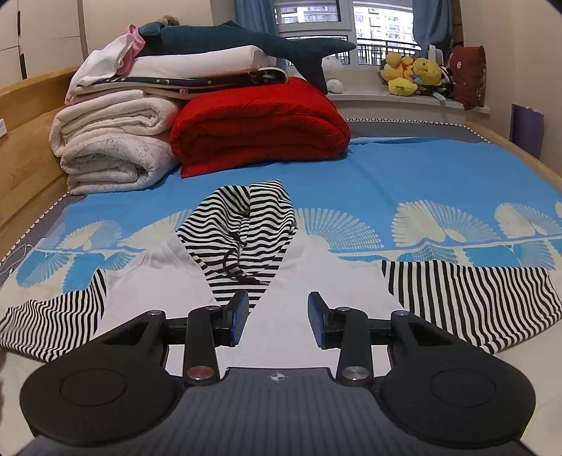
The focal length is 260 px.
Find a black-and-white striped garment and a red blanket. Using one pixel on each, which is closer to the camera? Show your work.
Black-and-white striped garment: at (242, 228), depth ≈ 54.1 cm
Red blanket: at (280, 122), depth ≈ 73.6 cm
Comparison: 54.1 < 73.6
Closer to the camera: black-and-white striped garment
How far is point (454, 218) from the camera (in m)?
0.510
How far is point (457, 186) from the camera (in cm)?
62.0
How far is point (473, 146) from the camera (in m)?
0.869
